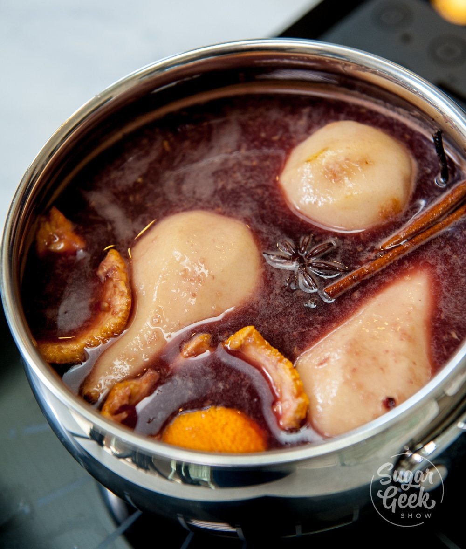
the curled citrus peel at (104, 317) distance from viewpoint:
0.348 m
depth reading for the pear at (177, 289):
0.348 m
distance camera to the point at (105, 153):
0.400 m
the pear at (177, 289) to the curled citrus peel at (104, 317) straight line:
0.031 m
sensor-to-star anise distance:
0.352 m
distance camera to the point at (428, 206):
0.369 m
